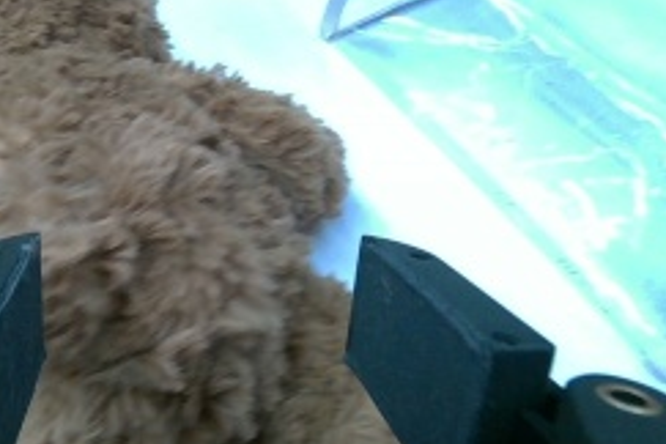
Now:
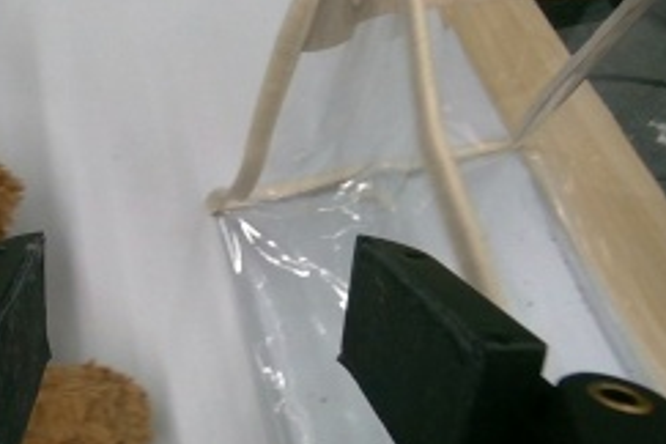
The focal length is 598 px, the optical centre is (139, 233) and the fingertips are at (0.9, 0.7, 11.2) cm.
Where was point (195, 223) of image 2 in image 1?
[314, 46]
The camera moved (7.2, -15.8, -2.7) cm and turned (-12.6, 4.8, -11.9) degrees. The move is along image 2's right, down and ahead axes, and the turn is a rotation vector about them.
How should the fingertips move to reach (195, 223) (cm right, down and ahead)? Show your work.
Same point in image 1: (314, 46)
Lens distortion: small
Without the rotation = (314, 46) rotated by (12.6, -4.8, 11.9) degrees = (325, -64)
Parallax in y = -64 - 223 = -287 px
Pixels from centre = -64 - 233 = -297 px
Depth = (focal length × move down - pixels from centre × move ahead) / parallax = (598 × (-15.8) - (-297) × (-2.7)) / (-287) = (-9448.4 - 801.9) / (-287) = -10250.3 / (-287) = 35.7 cm
Right of the camera = (x - centre x) × depth / focal length = (195 - 139) × 35.7 / 598 = 3.3 cm
Down from the camera = (y - centre y) × depth / focal length = (223 - 233) × 35.7 / 598 = -0.6 cm
Offset = (right, down, depth) - fingertips = (3.3, -0.6, 35.7) - (0.9, 0.7, 11.2) = (2.4, -1.3, 24.5) cm
Would closing now pinch that exact spot? no
